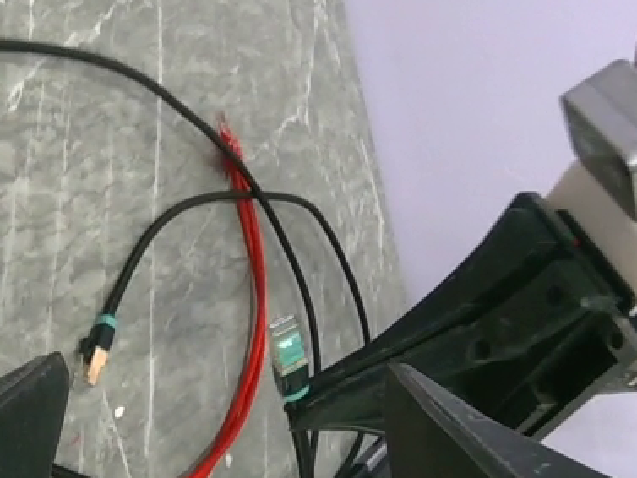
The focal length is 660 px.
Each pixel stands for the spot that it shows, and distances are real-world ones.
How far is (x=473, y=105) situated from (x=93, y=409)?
61.2cm

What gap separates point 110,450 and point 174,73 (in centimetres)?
26.3

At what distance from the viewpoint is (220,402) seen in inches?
17.09

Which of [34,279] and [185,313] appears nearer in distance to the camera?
[34,279]

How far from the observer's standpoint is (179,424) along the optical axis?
392mm

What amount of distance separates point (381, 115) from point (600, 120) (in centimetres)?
62.9

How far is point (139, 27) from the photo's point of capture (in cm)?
44.1

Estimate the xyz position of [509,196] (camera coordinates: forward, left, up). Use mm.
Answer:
(802, -220, 48)

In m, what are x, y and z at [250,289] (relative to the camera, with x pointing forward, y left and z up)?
(0.497, 0.051, -0.038)

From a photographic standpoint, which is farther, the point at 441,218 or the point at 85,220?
the point at 441,218

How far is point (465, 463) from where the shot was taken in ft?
0.303

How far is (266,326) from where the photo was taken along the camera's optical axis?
506 mm

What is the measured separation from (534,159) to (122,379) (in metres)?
0.580

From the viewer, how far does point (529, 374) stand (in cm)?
26.0

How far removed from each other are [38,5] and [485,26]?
22.23 inches

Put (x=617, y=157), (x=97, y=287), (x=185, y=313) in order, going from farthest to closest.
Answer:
(x=185, y=313), (x=97, y=287), (x=617, y=157)

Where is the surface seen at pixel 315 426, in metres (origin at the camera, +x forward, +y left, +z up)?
(0.270, 0.001, -0.078)

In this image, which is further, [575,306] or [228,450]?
[228,450]

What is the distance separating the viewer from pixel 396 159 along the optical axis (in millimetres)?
849

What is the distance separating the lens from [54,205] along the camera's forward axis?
340mm

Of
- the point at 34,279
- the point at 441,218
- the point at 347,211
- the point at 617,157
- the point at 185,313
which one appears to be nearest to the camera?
the point at 617,157

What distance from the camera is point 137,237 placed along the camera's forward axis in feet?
1.296

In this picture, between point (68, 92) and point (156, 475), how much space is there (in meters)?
0.224
